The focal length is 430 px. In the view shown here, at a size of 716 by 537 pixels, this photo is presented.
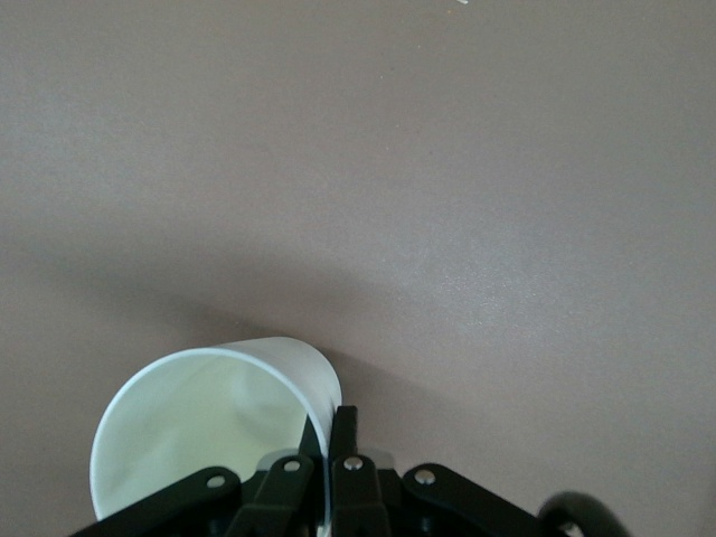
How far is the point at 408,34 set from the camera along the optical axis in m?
0.223

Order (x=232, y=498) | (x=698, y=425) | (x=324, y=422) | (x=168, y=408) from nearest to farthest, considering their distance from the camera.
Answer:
(x=232, y=498) < (x=324, y=422) < (x=168, y=408) < (x=698, y=425)

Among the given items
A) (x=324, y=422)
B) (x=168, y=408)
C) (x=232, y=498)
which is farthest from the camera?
(x=168, y=408)

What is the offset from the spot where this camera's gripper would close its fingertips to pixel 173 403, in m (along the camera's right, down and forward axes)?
(-0.063, -0.007, 0.006)

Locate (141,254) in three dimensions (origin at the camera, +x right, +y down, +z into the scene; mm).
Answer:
(-112, -8, 221)

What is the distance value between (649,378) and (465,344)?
95mm

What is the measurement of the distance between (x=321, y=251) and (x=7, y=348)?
169 mm

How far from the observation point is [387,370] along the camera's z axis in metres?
0.218

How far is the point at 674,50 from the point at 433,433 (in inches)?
9.14

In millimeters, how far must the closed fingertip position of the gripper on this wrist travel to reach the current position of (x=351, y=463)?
49

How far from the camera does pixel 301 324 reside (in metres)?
0.219

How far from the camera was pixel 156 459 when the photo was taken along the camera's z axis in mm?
157

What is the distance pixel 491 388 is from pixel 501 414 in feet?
0.046

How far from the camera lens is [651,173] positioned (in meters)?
0.220

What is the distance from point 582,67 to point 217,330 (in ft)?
0.758

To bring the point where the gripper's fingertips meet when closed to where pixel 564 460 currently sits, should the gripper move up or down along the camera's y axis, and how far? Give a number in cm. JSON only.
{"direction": "down", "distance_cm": 3.6}

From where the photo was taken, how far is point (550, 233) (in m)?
0.220

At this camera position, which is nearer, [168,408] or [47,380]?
[168,408]

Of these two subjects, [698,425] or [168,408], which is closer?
[168,408]

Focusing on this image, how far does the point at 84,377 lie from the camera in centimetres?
21.9

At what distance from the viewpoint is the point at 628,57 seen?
0.728ft

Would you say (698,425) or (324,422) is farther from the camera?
(698,425)

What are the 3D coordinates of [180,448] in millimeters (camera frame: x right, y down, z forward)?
(-71, 70, 169)

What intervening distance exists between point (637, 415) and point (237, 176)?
0.776ft

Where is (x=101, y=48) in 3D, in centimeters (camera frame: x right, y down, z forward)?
(-13.6, -11.6, 22.4)

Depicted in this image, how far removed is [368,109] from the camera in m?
0.222

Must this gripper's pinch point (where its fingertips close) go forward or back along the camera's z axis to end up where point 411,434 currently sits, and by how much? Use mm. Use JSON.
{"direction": "forward", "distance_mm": 53}
